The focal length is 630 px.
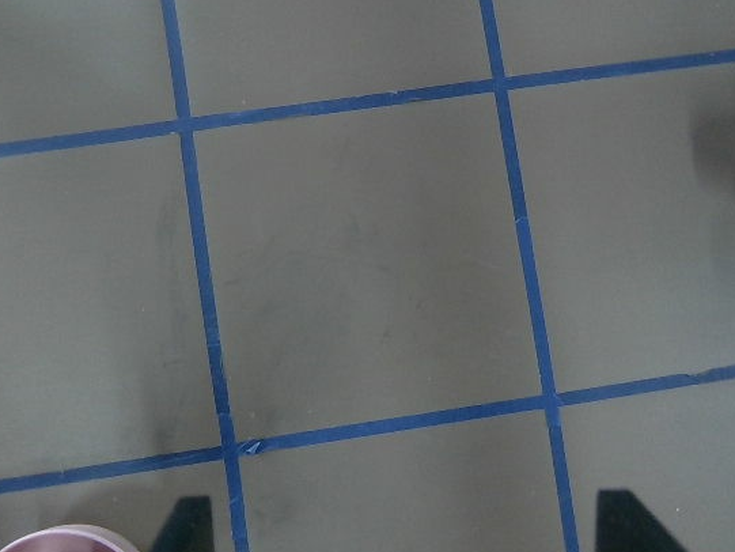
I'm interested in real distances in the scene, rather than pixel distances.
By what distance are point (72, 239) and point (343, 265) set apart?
0.195m

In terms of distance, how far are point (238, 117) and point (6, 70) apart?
0.560 feet

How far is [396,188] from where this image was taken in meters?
0.464

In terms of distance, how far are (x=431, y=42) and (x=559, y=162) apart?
5.15 inches

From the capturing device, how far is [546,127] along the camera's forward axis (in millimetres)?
472

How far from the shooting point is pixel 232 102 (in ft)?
1.504

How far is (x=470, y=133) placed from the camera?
18.45 inches

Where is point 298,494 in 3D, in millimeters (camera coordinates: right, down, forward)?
(-50, 157, 451)

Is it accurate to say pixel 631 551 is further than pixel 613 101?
No

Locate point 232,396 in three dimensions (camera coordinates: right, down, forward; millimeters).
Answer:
(-97, 87, 451)

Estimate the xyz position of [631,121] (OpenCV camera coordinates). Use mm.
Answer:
(199, -117, 476)

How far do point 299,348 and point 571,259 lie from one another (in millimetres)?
212

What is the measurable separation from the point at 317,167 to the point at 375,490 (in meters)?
0.238

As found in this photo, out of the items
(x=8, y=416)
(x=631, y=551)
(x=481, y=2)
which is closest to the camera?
(x=631, y=551)

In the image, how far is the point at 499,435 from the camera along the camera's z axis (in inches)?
18.17

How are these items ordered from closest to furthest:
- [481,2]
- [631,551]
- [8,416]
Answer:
1. [631,551]
2. [8,416]
3. [481,2]

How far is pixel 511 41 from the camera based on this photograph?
0.473 meters

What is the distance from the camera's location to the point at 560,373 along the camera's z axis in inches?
18.35

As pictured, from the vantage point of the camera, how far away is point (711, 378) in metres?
0.473

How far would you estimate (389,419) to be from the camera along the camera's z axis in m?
0.457

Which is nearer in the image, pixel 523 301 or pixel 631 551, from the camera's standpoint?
pixel 631 551

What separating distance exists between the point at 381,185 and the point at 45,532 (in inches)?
13.23

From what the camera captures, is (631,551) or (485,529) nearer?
(631,551)
